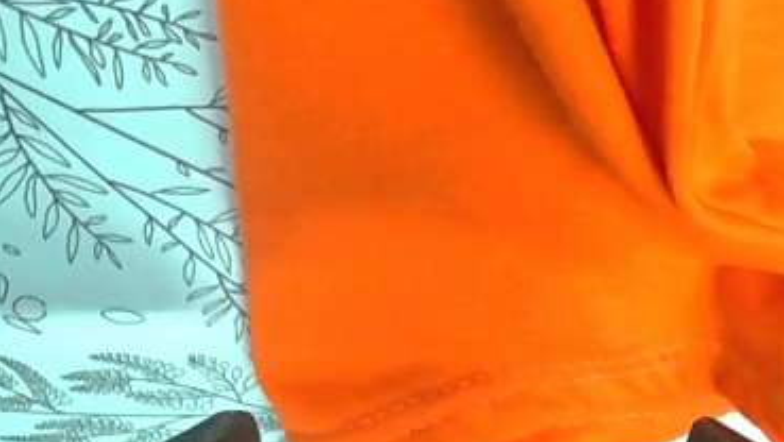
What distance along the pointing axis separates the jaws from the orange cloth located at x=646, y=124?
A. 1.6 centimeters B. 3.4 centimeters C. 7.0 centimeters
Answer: B
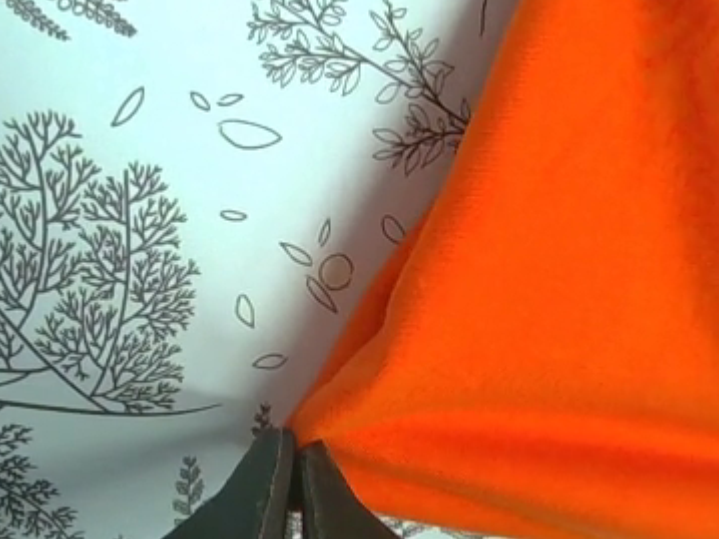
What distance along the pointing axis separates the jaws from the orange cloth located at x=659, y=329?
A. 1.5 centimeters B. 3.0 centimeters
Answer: B
